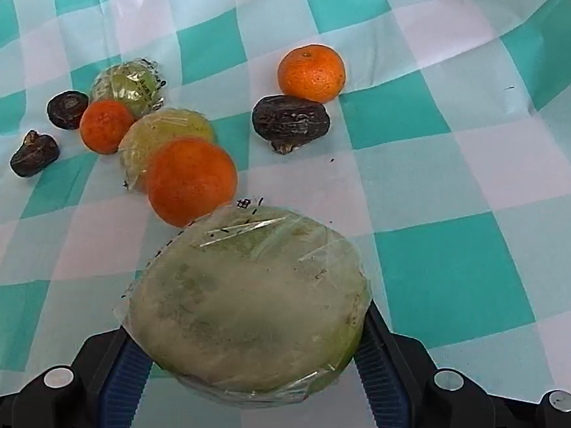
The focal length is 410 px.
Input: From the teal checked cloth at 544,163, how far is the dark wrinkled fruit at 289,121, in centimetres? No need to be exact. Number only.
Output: 14
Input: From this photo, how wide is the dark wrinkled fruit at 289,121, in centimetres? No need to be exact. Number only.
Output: 4
